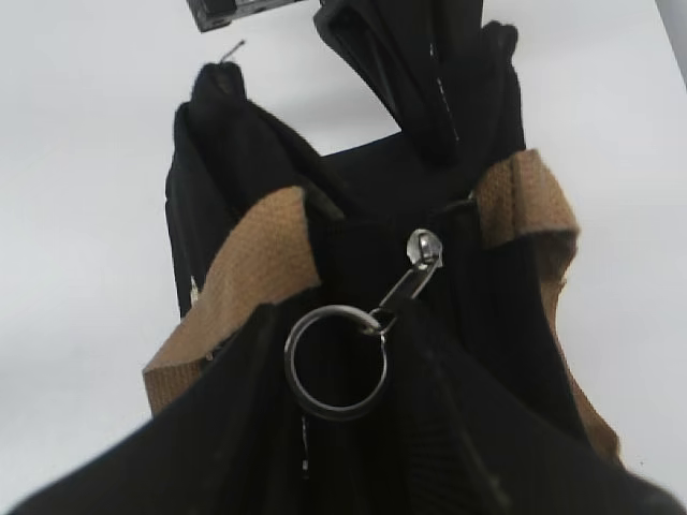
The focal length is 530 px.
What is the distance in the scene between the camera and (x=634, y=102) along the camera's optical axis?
1.203 feet

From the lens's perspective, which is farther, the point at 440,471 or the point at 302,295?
the point at 302,295

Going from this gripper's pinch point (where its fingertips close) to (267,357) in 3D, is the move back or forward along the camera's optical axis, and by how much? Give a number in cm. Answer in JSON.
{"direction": "back", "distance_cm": 2.7}

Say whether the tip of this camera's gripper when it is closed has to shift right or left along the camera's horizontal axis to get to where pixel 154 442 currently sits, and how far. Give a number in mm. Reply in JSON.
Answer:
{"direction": "left", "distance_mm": 24}

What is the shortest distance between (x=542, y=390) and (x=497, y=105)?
85mm

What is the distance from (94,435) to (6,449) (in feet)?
0.150

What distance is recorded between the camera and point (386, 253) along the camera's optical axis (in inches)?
5.43

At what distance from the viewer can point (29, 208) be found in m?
0.312

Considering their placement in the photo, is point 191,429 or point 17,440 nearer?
point 191,429

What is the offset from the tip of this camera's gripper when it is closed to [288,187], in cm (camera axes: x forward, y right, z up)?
(1.3, -1.4, 3.8)

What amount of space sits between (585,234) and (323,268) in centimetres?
26.5

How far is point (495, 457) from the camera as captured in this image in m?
0.065

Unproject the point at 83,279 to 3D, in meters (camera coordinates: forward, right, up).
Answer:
(0.306, -0.152, -0.024)

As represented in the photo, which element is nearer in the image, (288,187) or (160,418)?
(160,418)

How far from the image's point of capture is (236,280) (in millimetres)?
148

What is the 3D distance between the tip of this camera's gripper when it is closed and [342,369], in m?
0.011

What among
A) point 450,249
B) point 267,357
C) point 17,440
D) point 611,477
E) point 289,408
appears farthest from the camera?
point 17,440

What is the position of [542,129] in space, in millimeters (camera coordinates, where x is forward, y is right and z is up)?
(355, 132, 73)

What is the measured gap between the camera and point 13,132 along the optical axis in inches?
12.59

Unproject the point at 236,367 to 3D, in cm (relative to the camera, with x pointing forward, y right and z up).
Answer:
(9.0, -1.9, -2.2)

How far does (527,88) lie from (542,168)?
239 millimetres

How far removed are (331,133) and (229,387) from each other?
272 mm

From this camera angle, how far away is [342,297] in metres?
0.136

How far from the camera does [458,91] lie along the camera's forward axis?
7.47 inches

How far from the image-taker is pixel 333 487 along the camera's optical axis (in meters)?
0.130

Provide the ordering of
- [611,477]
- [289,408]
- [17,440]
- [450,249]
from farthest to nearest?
1. [17,440]
2. [450,249]
3. [289,408]
4. [611,477]
